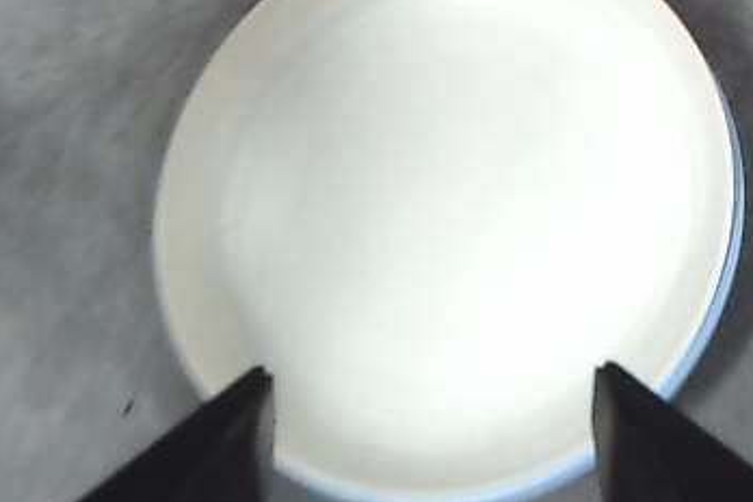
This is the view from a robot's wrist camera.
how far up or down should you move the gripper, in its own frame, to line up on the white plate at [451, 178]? 6.1 centimetres down.
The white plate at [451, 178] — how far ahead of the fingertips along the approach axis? Roughly 22.3 centimetres.
